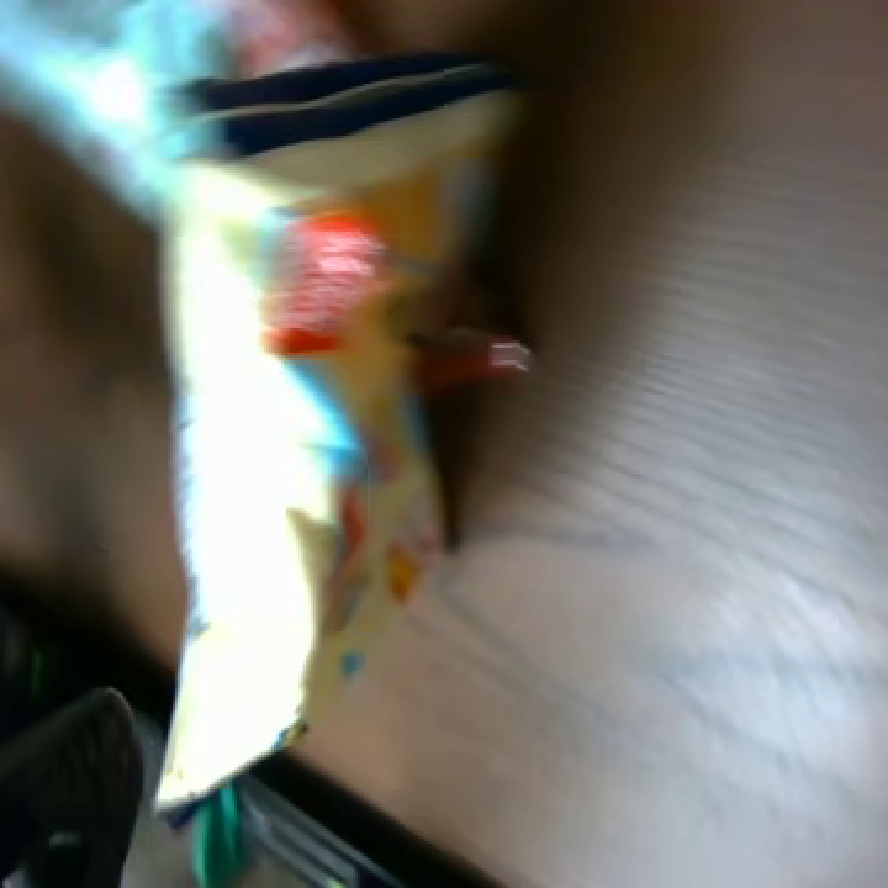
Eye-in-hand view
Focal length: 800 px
The forward offset of the bag at pixel x=289, y=423 from the gripper's fingertips along the gripper's pointing direction is 9.6 centimetres.
Seen from the wrist camera, the bag at pixel x=289, y=423 is offset from the fingertips by 5.2 centimetres left.
